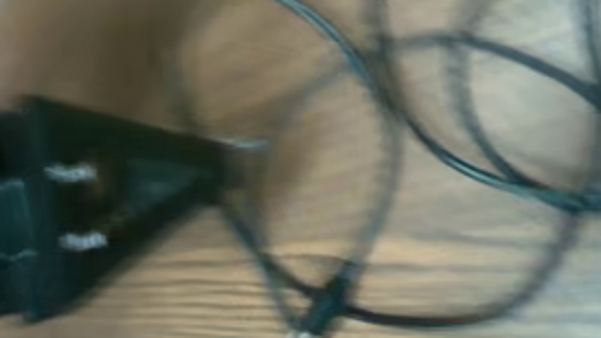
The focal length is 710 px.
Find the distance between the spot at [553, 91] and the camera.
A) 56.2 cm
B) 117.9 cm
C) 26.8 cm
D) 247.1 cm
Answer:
C
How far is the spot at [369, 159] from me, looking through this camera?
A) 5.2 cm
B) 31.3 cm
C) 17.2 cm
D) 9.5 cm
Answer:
B
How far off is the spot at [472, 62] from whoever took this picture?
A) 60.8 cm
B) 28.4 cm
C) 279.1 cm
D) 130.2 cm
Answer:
B
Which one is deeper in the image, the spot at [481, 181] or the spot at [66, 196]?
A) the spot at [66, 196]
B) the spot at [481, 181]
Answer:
B
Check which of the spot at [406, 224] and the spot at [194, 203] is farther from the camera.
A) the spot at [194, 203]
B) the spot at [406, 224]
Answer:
B
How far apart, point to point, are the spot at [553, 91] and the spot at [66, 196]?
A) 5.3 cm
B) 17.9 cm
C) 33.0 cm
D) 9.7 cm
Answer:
B
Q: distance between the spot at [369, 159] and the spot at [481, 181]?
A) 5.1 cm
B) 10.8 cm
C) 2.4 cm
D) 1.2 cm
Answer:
A
